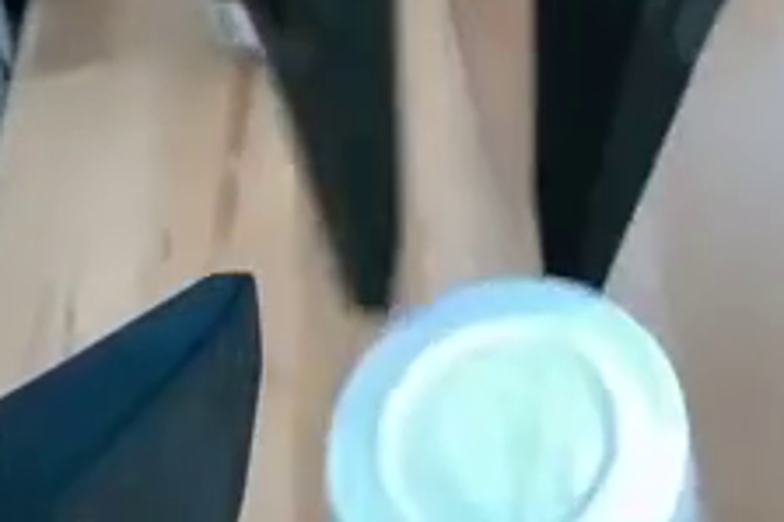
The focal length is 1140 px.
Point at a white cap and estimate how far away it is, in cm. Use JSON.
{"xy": [509, 443], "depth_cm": 13.5}
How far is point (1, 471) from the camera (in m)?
0.07
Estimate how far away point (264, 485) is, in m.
0.26
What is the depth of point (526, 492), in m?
0.13
